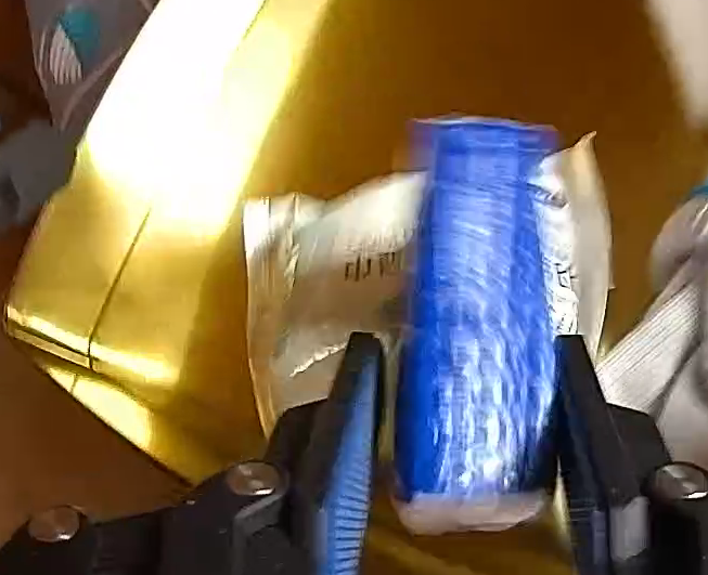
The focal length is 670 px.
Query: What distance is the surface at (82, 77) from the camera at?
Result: approximately 14.7 inches
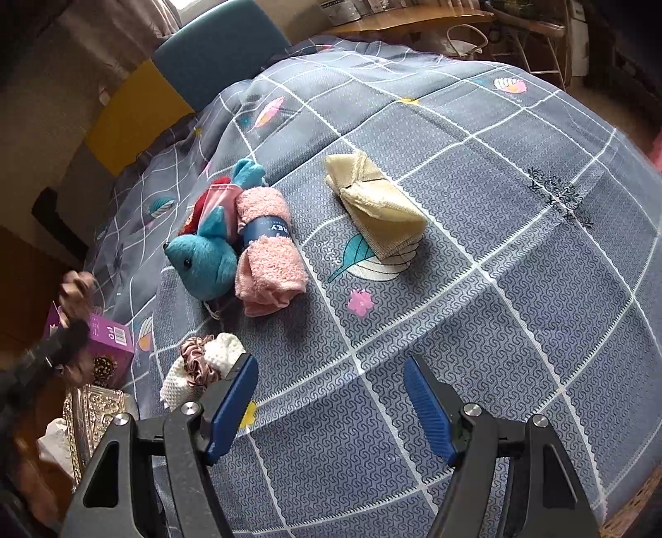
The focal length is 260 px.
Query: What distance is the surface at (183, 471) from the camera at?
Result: approximately 1.8 inches
